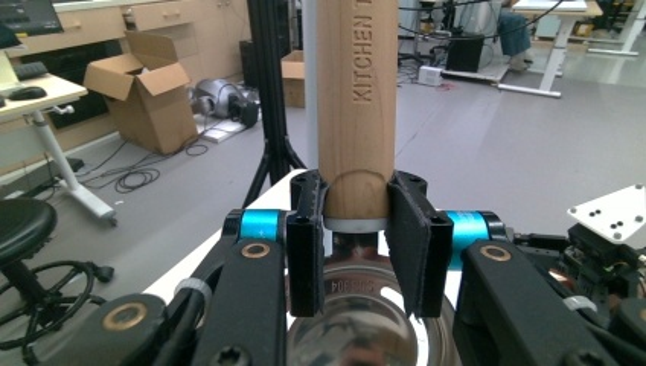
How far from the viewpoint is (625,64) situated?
3.664 m

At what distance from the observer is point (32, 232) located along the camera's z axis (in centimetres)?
89.2

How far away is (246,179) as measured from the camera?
188.2 centimetres

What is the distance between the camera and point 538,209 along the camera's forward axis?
1577 millimetres

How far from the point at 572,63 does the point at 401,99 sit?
2468mm

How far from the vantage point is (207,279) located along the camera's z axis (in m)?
0.071

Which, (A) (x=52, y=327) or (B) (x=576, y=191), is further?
(B) (x=576, y=191)

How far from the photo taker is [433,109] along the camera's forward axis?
2.686m

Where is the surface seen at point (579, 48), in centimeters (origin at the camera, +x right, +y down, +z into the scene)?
(308.4, -162.0, 394.2)

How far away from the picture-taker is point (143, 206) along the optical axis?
1683 mm

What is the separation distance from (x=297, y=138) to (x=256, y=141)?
0.944 ft

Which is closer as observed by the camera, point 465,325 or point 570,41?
point 465,325

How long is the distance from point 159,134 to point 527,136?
241.7 cm

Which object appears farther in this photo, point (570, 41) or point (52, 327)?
point (570, 41)

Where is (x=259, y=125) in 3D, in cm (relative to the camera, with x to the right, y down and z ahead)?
(-47.5, -42.8, 248.4)

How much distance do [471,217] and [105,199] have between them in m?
2.048

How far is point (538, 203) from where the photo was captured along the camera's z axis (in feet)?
5.321

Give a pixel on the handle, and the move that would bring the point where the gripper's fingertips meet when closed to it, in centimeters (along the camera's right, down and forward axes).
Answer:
[358, 99], offset (0.1, -3.2, -1.7)
